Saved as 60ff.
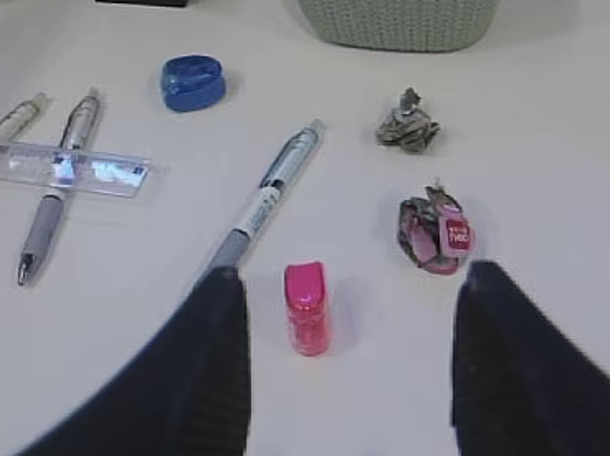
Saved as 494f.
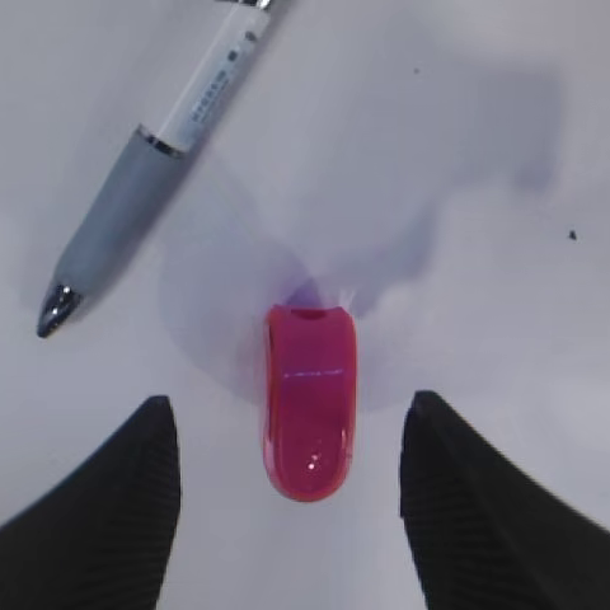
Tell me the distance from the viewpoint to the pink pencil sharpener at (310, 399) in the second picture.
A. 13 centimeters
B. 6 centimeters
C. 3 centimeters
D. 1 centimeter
A. 13 centimeters
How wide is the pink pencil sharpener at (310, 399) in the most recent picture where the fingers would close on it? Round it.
2 centimeters.
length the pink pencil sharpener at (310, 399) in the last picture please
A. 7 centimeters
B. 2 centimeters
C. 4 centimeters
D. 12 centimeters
C. 4 centimeters
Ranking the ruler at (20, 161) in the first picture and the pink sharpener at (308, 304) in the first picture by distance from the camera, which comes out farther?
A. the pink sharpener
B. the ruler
B. the ruler
